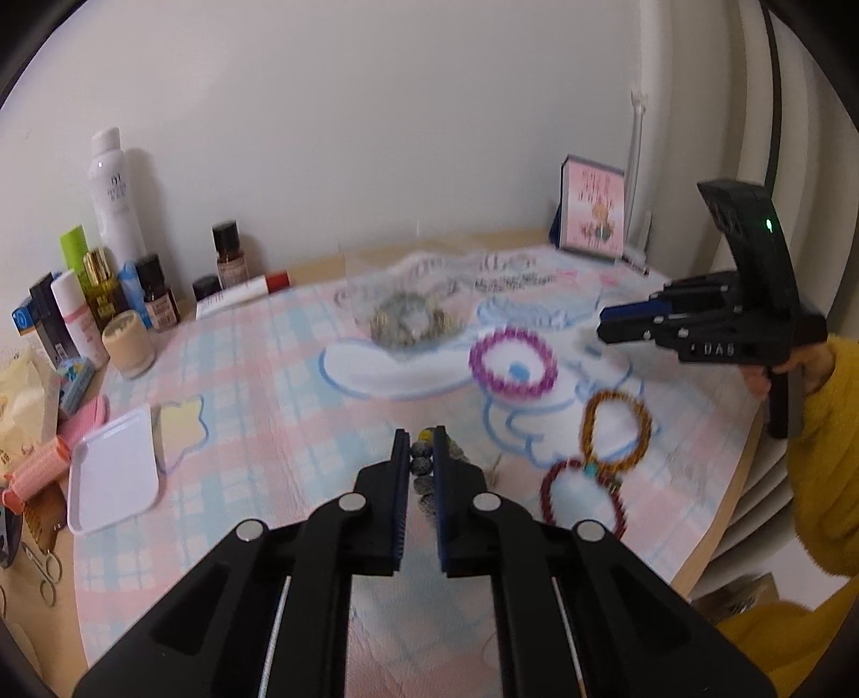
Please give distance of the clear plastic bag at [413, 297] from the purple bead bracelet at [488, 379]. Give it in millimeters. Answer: 136 mm
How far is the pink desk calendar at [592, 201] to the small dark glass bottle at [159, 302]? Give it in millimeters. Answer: 599 mm
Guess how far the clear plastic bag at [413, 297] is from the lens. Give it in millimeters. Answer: 331 mm
